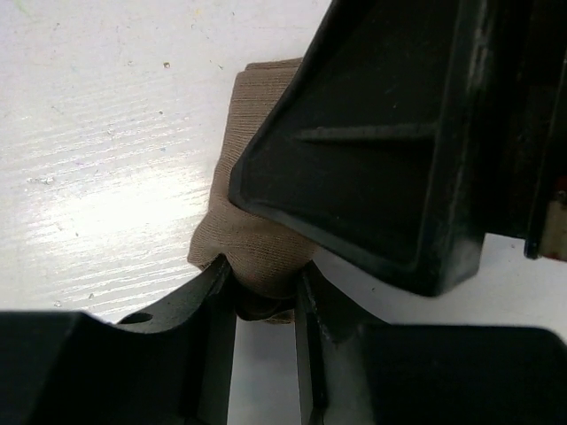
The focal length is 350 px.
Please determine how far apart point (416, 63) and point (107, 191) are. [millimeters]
Around 140 mm.
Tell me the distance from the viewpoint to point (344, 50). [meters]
Around 0.078 m.
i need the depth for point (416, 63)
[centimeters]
Around 6.2 cm.
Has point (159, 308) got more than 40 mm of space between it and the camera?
Yes.
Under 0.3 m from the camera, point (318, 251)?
Yes.
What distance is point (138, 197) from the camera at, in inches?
Around 6.2 in.
